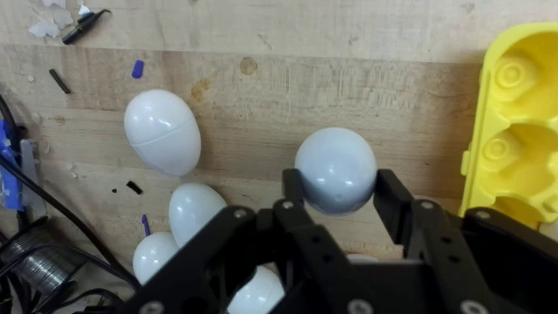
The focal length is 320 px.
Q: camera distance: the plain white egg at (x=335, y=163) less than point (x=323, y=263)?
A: No.
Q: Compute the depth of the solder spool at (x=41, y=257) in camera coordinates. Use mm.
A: 264 millimeters.
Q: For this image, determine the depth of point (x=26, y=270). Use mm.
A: 262 millimeters.
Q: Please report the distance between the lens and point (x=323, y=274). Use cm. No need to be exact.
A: 8 centimeters.
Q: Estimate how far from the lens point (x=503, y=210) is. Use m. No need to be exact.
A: 0.21 meters.
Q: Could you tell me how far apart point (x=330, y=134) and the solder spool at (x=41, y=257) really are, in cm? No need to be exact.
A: 26 centimeters.
